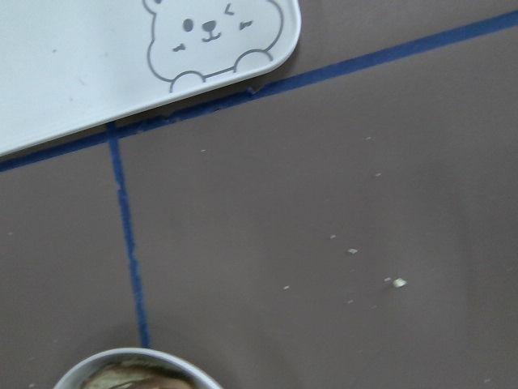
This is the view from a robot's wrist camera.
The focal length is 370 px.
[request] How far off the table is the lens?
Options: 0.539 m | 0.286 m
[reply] 0.286 m
